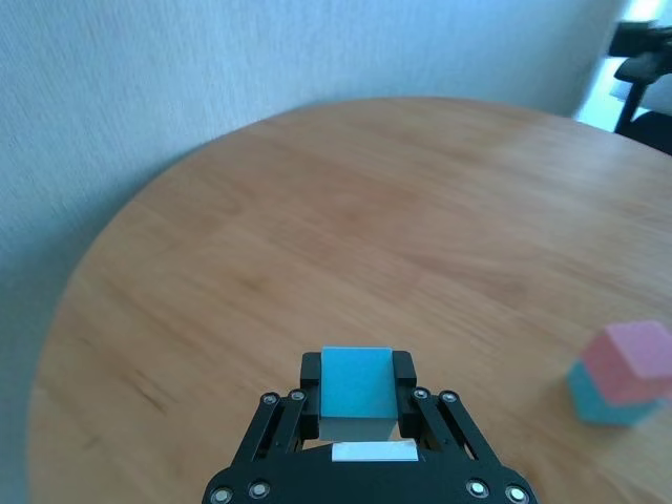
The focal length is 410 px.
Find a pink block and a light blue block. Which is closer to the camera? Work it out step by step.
Pink block: pixel (628, 357), depth ≈ 19.7 cm
Light blue block: pixel (593, 410), depth ≈ 22.3 cm
Comparison: 19.7 < 22.3
Closer: pink block
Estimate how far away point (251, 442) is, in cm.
12.4
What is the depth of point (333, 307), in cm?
29.6
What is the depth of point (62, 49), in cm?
32.8
